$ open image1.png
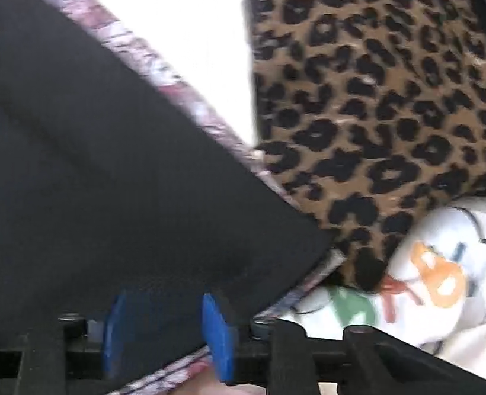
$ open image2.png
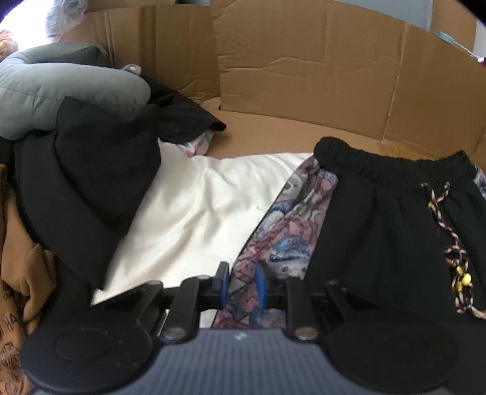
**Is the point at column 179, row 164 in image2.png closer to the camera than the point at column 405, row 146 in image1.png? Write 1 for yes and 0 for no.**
1

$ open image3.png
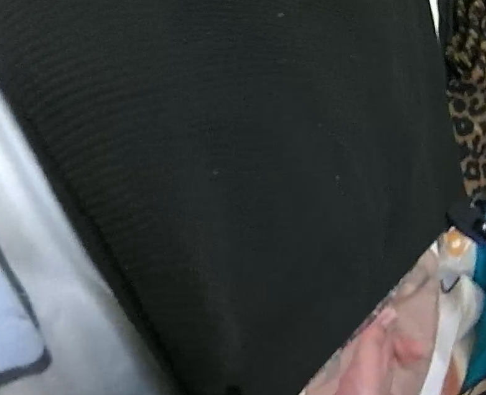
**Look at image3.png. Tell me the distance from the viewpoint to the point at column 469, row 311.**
46.5 centimetres

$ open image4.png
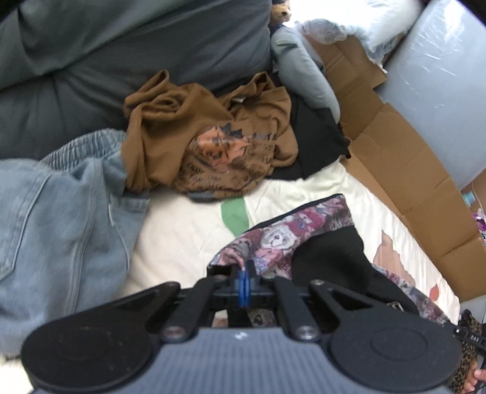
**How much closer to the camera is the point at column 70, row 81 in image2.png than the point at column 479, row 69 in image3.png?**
21.7 centimetres

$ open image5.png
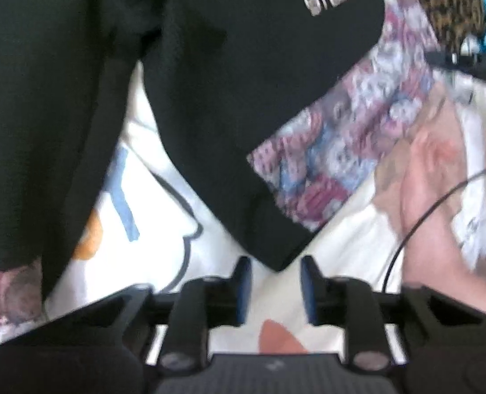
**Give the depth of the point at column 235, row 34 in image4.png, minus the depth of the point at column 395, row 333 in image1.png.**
5.8 centimetres

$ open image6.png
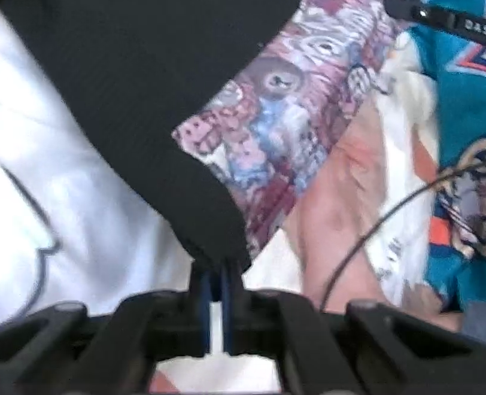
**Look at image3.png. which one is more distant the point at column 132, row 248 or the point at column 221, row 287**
the point at column 221, row 287

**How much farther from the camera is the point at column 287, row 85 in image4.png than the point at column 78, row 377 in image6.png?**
34.9 centimetres

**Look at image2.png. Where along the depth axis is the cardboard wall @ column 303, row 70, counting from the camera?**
28.3 centimetres

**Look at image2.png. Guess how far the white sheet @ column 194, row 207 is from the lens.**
19.5 centimetres

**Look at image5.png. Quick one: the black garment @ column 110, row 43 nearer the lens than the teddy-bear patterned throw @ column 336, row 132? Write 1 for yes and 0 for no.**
1

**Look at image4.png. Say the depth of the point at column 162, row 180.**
30.5 centimetres

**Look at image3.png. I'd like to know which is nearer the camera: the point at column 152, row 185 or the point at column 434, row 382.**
the point at column 152, row 185

